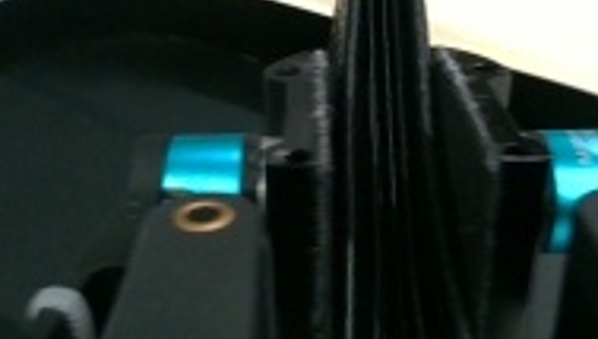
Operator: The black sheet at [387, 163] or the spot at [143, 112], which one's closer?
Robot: I'd say the black sheet at [387, 163].
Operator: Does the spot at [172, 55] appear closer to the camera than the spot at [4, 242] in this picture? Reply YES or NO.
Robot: NO.
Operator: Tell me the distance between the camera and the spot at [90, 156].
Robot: It's 22.0 cm away.
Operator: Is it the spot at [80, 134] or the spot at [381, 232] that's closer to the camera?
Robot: The spot at [381, 232], it seems.
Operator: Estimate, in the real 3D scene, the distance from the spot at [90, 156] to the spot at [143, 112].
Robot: About 2.3 cm, straight-line.
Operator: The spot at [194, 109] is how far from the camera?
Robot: Its depth is about 22.7 cm.
